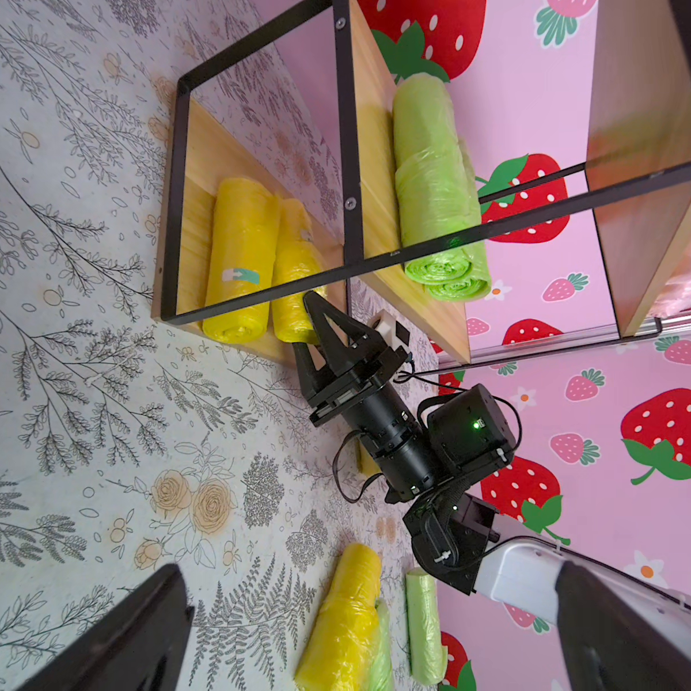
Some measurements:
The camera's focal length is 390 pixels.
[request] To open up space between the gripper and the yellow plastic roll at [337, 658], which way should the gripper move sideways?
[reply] Right.
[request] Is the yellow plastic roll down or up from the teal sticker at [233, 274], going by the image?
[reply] Down.
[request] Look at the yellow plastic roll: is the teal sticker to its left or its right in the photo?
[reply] Left.
